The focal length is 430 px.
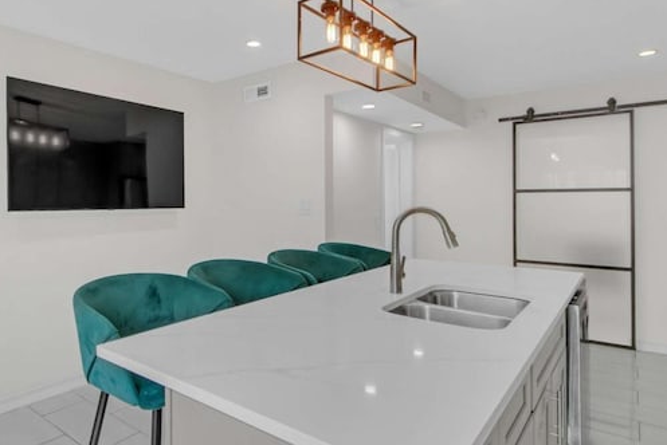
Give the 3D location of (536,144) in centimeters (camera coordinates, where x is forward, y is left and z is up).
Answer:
(414, -201, 78)

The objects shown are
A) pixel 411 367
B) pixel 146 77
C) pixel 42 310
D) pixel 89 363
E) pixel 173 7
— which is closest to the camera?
pixel 411 367

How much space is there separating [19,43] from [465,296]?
10.5ft

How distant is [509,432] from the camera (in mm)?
925

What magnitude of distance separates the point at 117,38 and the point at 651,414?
13.9 ft

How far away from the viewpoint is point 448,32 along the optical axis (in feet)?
9.19

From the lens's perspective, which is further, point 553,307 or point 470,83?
point 470,83

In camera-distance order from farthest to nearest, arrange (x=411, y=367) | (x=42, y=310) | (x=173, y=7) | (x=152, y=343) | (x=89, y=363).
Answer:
(x=42, y=310) → (x=173, y=7) → (x=89, y=363) → (x=152, y=343) → (x=411, y=367)

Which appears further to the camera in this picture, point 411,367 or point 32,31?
point 32,31

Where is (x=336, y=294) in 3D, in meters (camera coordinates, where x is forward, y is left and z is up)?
(1.74, -0.02, -0.29)

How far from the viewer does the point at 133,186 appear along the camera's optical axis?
344 centimetres

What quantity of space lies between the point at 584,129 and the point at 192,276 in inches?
145

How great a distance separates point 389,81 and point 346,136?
102 centimetres

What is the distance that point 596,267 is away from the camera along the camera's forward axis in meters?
3.83

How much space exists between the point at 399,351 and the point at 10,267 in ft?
9.51

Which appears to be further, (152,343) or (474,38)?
(474,38)

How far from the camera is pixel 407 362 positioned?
98 cm

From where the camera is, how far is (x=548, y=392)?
1.31 meters

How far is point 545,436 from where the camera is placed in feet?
4.16

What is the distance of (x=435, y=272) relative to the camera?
2.22 meters

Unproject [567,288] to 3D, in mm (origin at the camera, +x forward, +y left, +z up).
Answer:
(1761, -1005, -286)

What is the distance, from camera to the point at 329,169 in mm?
3362

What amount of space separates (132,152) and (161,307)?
6.47 feet
